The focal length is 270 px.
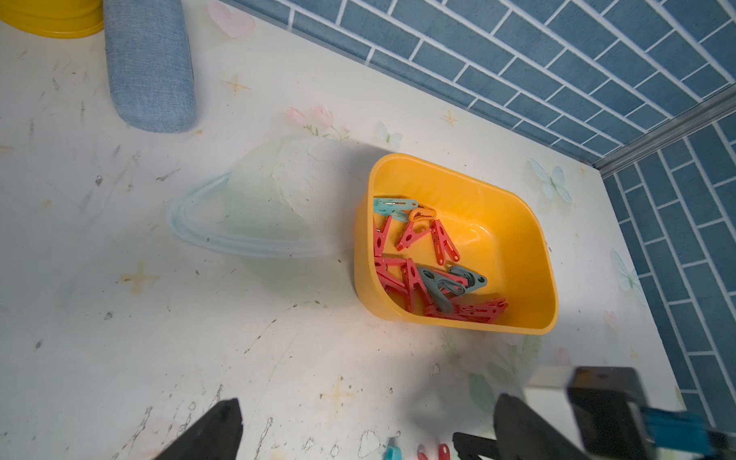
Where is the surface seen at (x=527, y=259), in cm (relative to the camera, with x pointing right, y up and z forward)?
(20.3, -3.7, 34.7)

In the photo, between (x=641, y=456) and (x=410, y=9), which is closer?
(x=641, y=456)

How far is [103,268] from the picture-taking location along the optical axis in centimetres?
20.2

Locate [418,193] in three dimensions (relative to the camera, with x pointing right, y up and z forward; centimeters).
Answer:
(6.2, 4.0, 34.1)

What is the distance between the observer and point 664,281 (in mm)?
571

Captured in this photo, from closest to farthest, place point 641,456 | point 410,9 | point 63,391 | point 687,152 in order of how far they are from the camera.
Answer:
point 641,456 < point 63,391 < point 410,9 < point 687,152

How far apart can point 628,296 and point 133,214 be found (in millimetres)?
767

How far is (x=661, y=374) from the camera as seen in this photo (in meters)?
0.478

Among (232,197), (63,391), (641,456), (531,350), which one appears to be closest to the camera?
(641,456)

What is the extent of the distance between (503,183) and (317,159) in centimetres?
32.6

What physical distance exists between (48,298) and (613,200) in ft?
3.161

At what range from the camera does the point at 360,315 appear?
27.4cm

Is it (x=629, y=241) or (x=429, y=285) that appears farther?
(x=629, y=241)

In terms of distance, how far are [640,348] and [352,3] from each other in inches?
27.74

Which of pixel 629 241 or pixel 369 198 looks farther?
pixel 629 241

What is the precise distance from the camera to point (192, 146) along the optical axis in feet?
0.870

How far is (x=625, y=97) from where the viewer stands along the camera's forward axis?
0.539 metres

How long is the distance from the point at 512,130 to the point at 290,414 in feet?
2.083

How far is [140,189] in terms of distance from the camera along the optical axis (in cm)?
23.3

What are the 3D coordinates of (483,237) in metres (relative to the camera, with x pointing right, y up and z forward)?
(0.166, -0.012, 0.395)

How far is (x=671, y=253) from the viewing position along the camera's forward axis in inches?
22.53

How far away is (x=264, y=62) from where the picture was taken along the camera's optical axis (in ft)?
1.121

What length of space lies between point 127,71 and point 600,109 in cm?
74.5
